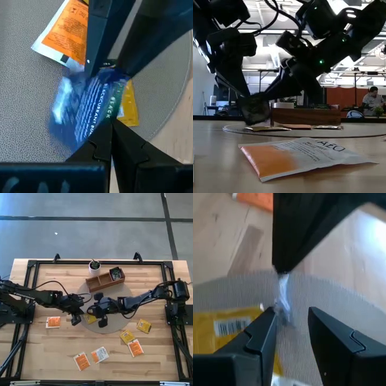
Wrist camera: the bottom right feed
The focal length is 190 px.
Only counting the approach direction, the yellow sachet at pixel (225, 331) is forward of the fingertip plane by 0.027 metres.
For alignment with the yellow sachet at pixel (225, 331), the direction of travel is left.
